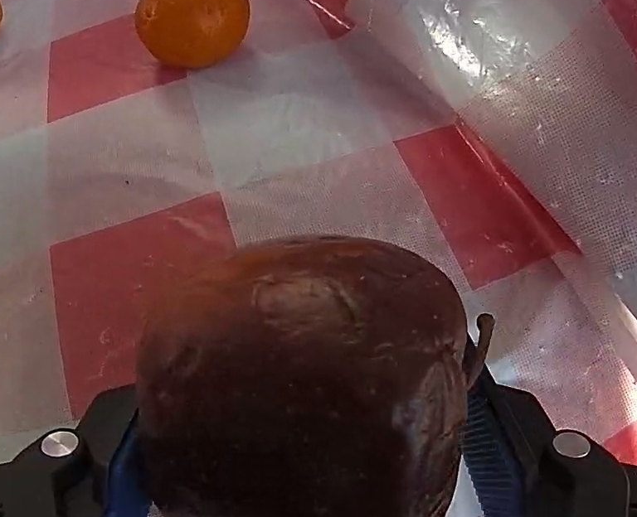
[request] Where in the image do you see a large dark maroon fruit, and how far from the camera (in cm)? Return JSON.
[reply] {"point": [303, 415], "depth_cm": 7}
